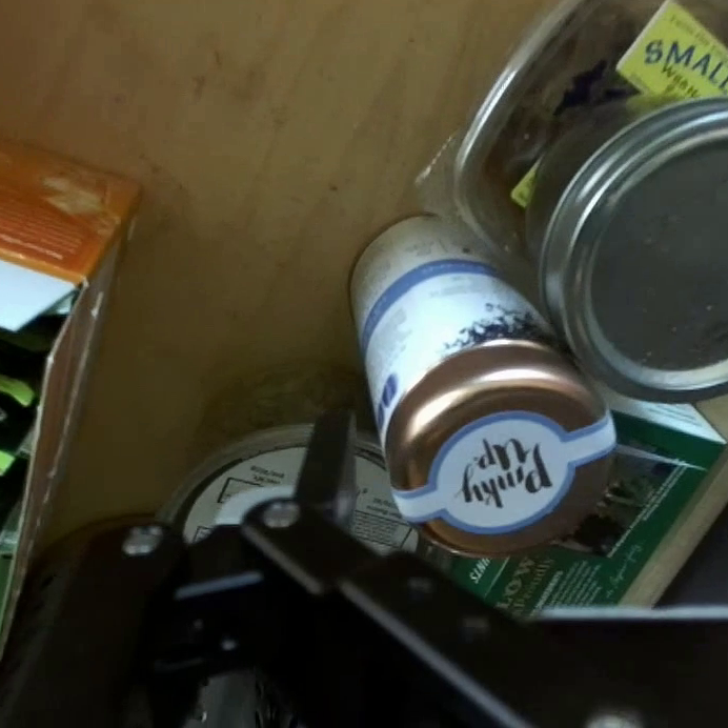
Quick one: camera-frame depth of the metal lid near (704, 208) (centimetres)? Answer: It's about 20.7 centimetres away.
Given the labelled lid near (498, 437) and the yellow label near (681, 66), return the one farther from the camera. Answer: The yellow label is deeper.
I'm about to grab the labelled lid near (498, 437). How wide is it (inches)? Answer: 2.5 inches
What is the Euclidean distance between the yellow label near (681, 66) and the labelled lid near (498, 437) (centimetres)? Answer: My estimate is 13.6 centimetres.
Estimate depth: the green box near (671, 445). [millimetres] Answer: The green box near (671, 445) sits about 294 millimetres away.
